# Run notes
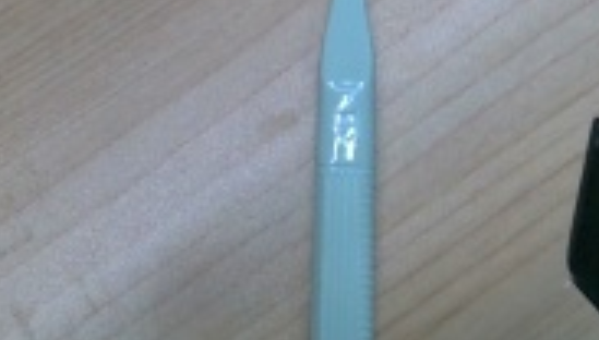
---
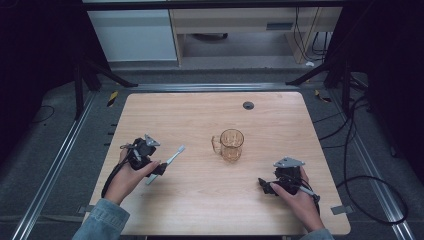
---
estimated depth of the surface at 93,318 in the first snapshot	16 cm.
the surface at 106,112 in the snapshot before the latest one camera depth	17 cm.
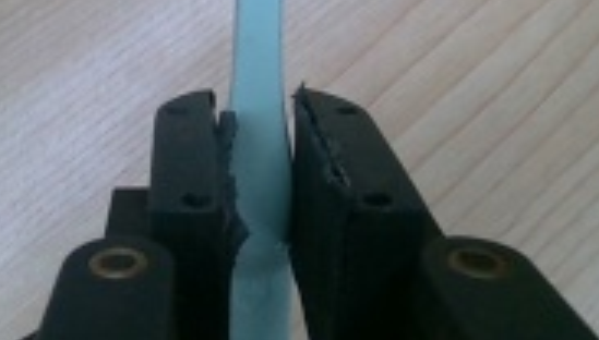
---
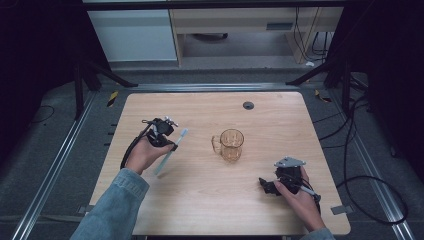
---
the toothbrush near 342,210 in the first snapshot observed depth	16 cm.
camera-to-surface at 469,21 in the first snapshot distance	17 cm.
